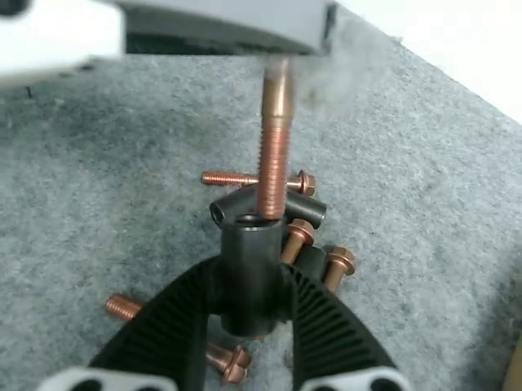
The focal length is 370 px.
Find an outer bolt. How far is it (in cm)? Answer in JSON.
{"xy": [299, 228], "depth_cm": 21.3}
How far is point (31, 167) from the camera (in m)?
0.21
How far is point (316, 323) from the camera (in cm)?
9.4
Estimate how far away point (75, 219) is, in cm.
19.5
